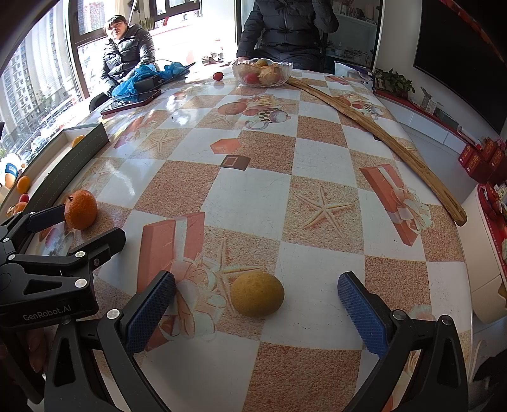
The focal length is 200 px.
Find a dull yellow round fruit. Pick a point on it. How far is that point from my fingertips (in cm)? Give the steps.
Where the fingertips would meet: pixel (257, 271), depth: about 12.9 cm
Dull yellow round fruit: pixel (256, 293), depth: about 8.9 cm
Ahead = object depth - fingertip depth = 8.9 - 12.9 = -4.0 cm
Right of the fingertips: about -0.1 cm
Down from the fingertips: about 0.0 cm
Straight-line distance = sqrt(ahead^2 + right^2 + down^2) = sqrt((-4.0)^2 + (-0.1)^2 + 0.0^2) = 4.0 cm
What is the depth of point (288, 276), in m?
0.115
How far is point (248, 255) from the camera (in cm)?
12.3
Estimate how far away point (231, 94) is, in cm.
29.5
